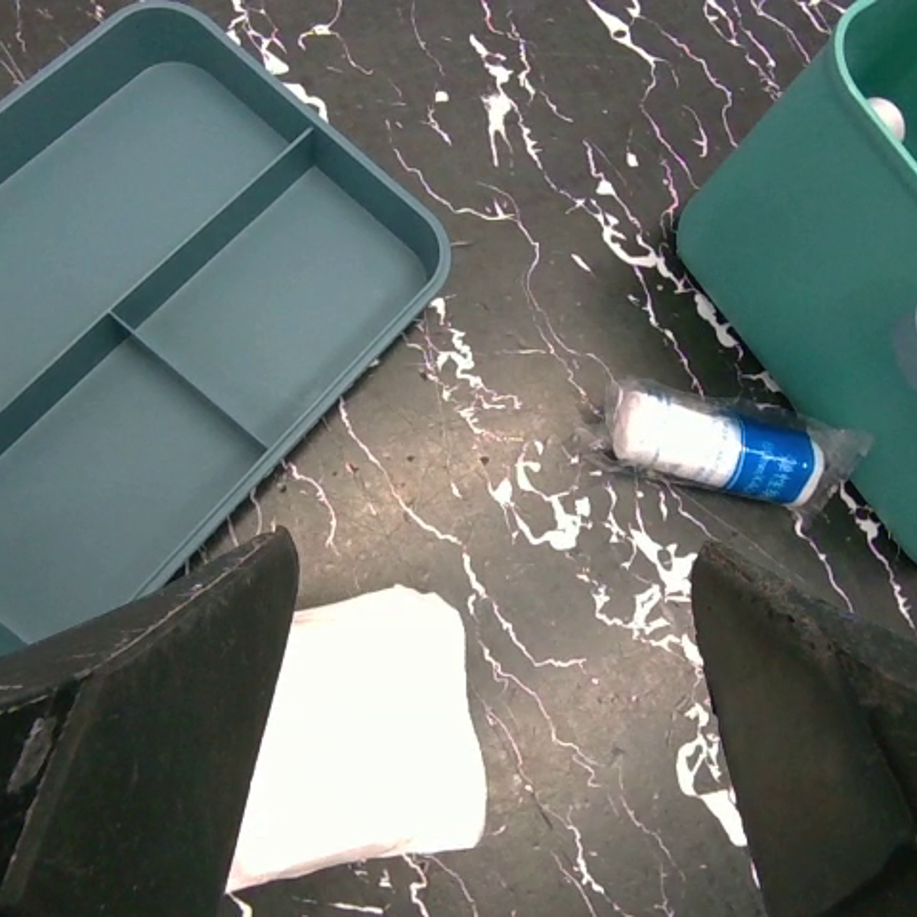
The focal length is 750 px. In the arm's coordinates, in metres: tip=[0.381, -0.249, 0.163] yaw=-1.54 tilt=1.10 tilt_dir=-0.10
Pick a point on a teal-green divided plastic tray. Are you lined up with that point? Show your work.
Teal-green divided plastic tray: pixel (157, 266)
Where the gripper would land if it went straight down: (405, 588)
Error right in the image: about -0.094 m
Error up in the image: about 0.111 m
Image right, in the arm's axes = (cos(yaw), sin(yaw)) = (cos(-1.54), sin(-1.54)) = (0.031, -1.000)
Image up, in the arm's axes = (-sin(yaw), cos(yaw)) = (1.000, 0.031)
Move = error right * image right + error up * image up = -0.094 * (0.031, -1.000) + 0.111 * (1.000, 0.031) = (0.108, 0.097) m
Target = tip + move = (0.381, -0.249) + (0.108, 0.097) = (0.489, -0.152) m
Distance to move = sqrt(0.108^2 + 0.097^2) = 0.145 m
Lined up (within 0.02 m)? 0.145 >= 0.02, so no
